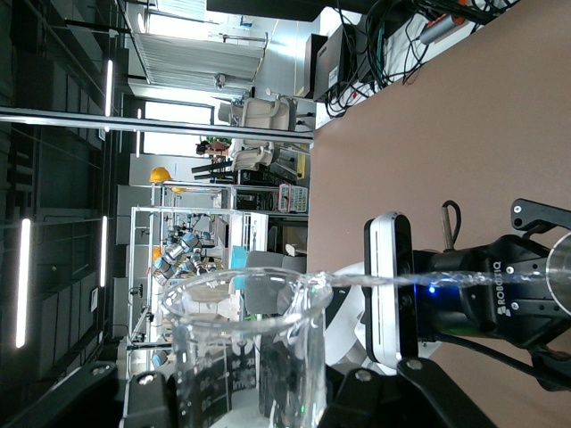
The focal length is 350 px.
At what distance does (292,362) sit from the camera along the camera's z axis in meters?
0.106

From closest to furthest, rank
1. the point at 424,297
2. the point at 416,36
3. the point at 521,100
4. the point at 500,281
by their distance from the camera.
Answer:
the point at 500,281
the point at 424,297
the point at 521,100
the point at 416,36

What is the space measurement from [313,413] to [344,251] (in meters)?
1.010

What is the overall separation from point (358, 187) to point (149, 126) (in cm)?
78.8

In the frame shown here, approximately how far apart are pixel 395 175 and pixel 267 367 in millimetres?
773

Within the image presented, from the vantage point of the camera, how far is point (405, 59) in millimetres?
799

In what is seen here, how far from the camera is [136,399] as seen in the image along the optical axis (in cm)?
9.4

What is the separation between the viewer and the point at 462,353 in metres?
0.594

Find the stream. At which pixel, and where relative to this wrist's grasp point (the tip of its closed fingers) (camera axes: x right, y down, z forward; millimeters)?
[401, 281], offset (91, -13, 79)

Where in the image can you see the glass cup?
(245, 348)

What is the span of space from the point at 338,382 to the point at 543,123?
0.517 meters

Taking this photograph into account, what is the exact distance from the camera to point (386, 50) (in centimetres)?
88.5

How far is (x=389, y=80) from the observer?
2.852ft

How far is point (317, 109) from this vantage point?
4.606ft

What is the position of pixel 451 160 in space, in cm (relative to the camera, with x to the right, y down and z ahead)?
(30.4, -10.3, 63.6)

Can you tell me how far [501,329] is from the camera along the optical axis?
0.232 metres

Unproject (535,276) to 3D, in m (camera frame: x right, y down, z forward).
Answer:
(0.157, 0.039, 0.216)

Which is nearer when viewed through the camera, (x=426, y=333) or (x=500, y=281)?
(x=500, y=281)
